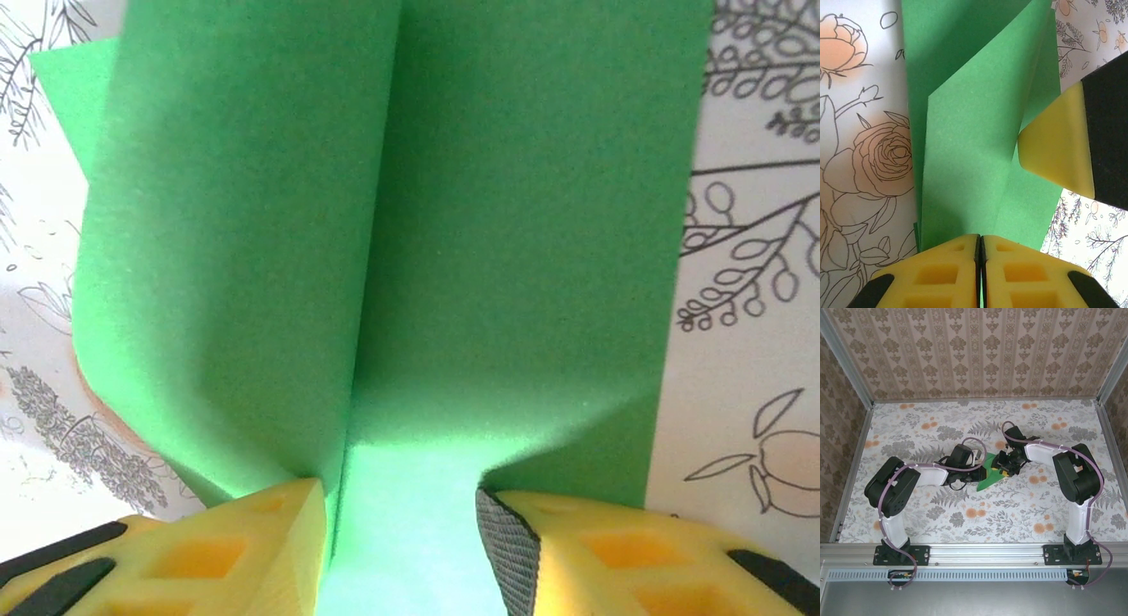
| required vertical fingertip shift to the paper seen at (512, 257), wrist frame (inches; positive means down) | -2 |
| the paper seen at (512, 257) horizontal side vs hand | right |
